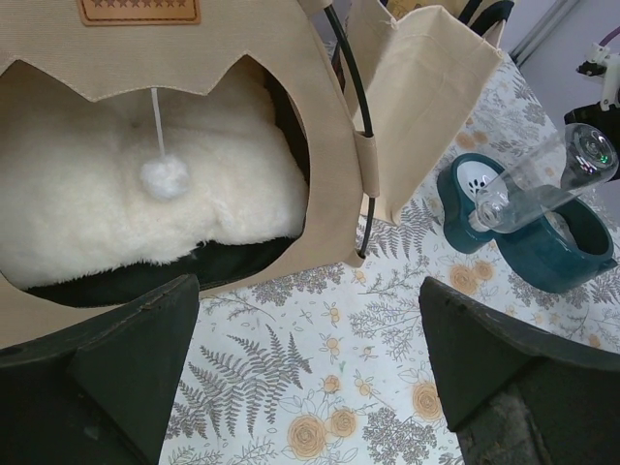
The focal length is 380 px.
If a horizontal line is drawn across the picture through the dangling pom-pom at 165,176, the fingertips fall below it.
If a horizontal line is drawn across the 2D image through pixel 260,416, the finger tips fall above it.
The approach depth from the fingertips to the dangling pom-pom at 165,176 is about 16 cm.
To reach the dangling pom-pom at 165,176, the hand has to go left.
